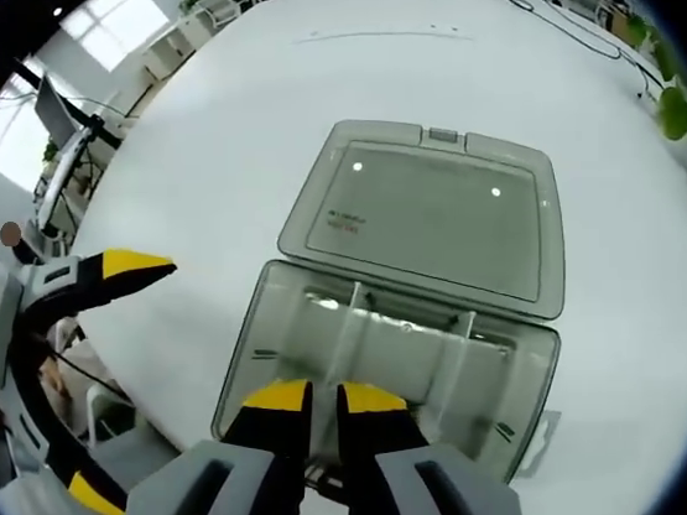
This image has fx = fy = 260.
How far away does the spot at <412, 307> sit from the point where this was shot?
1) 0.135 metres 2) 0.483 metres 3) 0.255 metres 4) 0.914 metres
1
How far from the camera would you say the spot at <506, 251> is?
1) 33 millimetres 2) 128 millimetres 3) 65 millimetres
2
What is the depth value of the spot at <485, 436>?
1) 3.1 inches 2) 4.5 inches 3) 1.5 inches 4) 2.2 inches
2
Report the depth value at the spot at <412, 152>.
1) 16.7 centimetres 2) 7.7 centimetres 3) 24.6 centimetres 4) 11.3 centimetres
1
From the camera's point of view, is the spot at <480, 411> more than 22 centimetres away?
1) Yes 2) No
2
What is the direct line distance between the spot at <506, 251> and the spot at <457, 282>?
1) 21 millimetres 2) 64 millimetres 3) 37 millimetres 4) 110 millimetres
3
